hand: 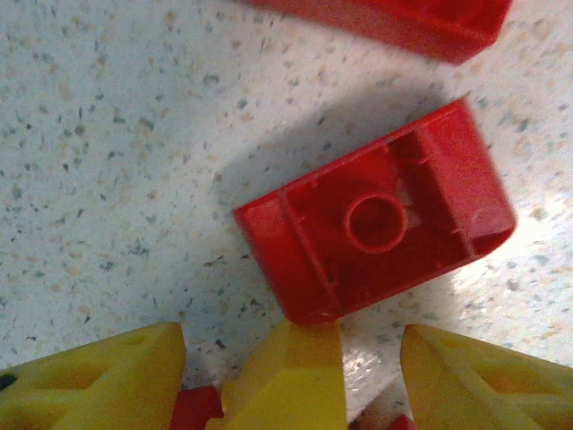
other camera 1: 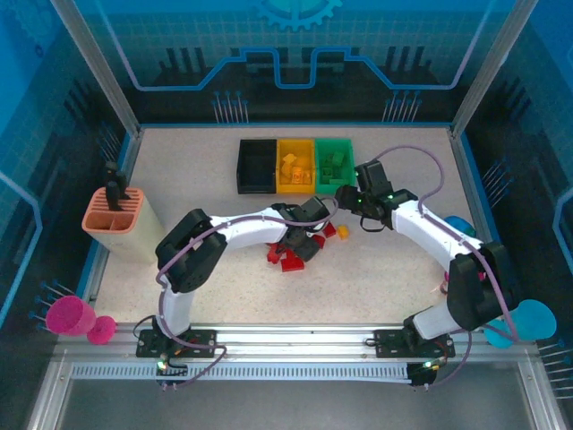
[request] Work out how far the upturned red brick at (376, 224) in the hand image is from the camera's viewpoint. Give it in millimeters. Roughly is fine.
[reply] 80
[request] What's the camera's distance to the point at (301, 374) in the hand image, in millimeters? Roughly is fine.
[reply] 71
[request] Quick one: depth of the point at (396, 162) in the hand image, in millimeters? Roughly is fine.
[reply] 82
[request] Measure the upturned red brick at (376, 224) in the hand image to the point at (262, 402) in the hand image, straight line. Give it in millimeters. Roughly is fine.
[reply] 46
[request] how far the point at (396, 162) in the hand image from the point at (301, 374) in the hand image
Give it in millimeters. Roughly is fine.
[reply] 51
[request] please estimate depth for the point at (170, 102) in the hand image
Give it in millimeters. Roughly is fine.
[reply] 96
